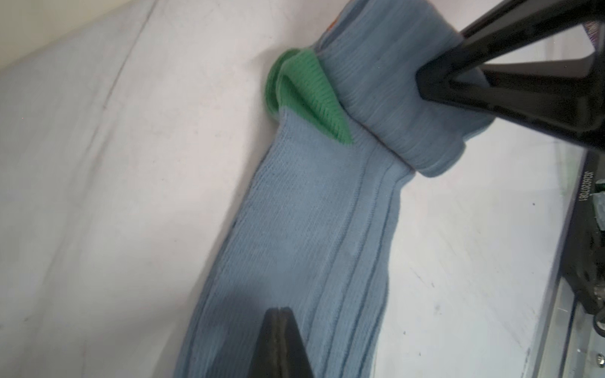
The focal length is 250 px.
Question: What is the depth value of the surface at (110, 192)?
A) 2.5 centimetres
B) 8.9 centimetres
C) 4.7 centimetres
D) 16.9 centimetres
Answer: B

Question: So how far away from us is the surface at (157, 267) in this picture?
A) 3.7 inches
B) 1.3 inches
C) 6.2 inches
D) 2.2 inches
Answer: A

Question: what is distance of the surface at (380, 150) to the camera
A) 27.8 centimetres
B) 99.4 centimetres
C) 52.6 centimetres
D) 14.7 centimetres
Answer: D

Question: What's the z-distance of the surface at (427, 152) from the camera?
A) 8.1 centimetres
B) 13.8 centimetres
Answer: B

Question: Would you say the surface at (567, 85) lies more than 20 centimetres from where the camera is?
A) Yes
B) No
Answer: B

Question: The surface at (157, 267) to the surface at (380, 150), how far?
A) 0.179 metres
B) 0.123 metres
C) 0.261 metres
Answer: B

